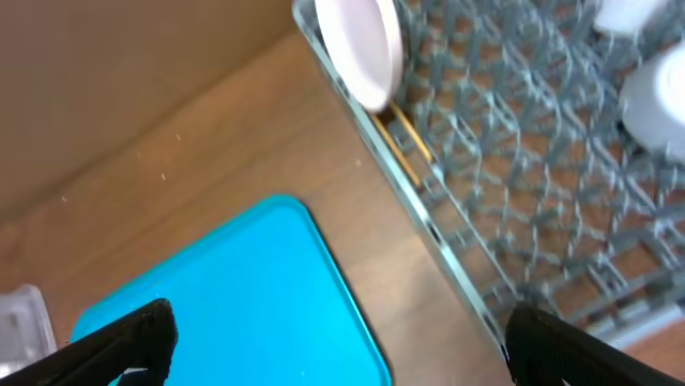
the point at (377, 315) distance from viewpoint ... 42.0 centimetres
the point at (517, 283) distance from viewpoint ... 38.0 centimetres
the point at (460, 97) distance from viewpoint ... 43.5 centimetres
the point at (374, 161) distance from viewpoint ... 46.6 centimetres
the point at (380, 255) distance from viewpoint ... 43.6 centimetres
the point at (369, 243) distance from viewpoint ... 44.2 centimetres
